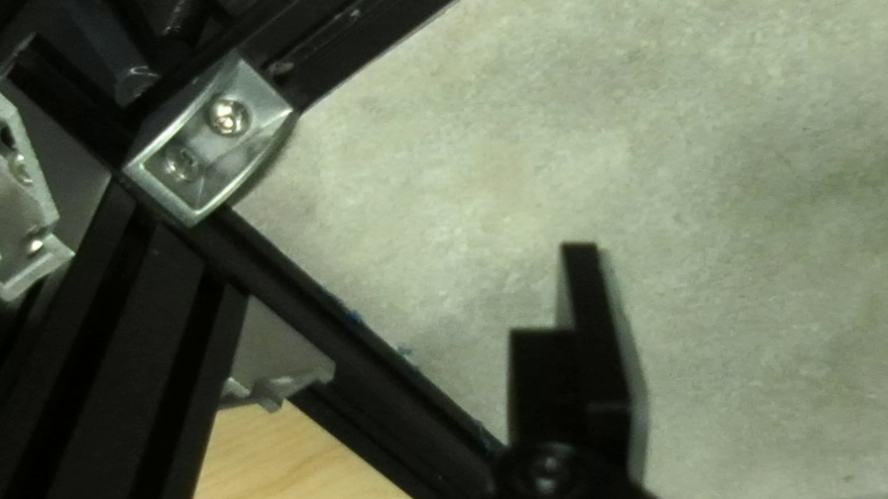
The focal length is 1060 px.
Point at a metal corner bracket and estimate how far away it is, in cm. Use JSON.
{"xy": [211, 139], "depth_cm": 22.6}
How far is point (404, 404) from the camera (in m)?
0.266
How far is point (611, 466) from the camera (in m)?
0.110
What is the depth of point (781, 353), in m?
0.277
